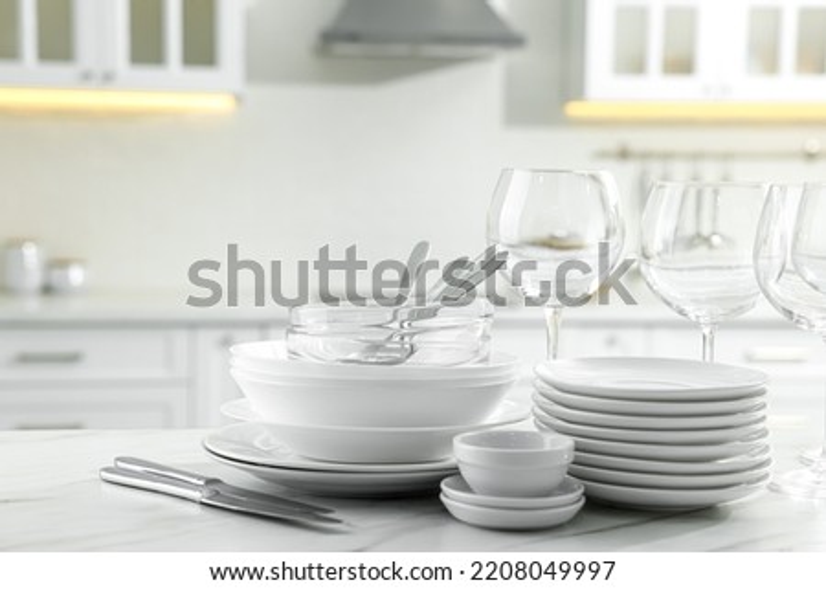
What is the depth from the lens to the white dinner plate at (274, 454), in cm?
165.7
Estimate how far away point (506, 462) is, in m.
1.548
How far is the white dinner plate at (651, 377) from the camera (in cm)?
167.2
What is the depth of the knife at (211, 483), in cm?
162.6
